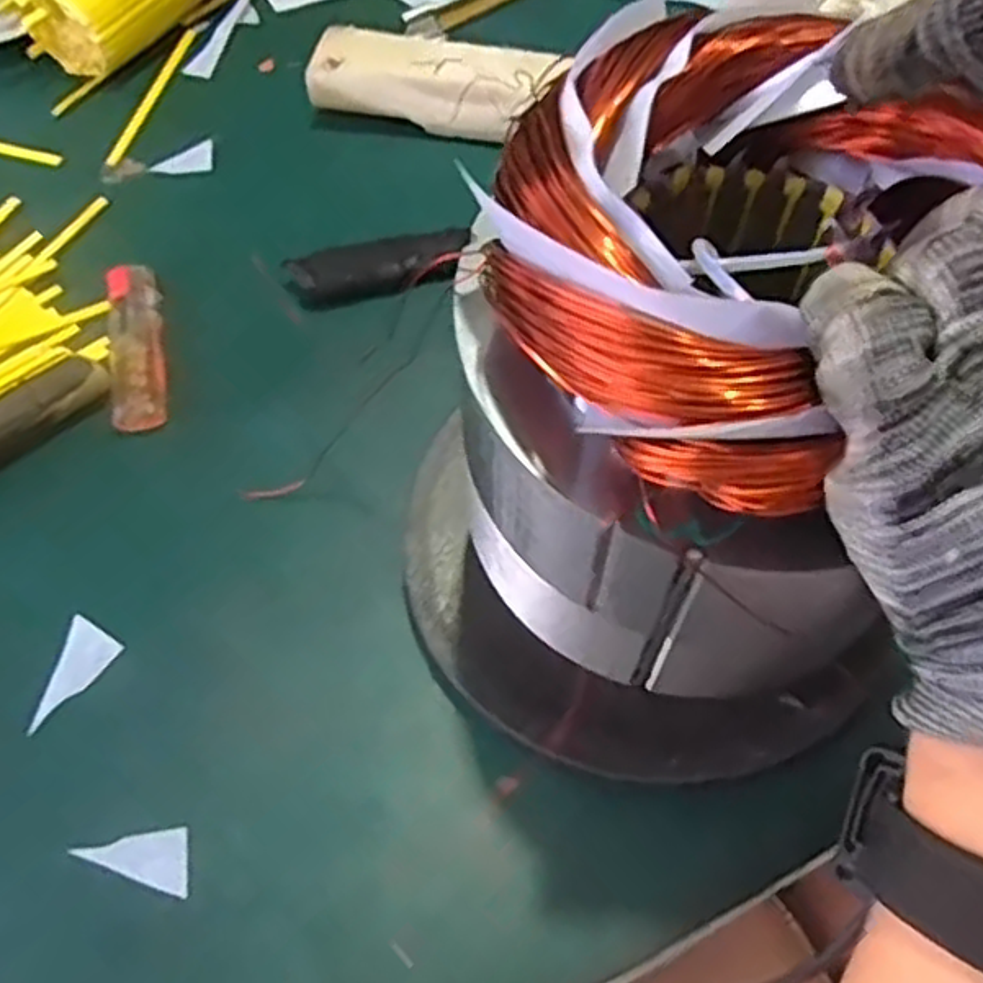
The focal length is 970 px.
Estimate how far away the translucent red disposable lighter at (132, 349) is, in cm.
44.5
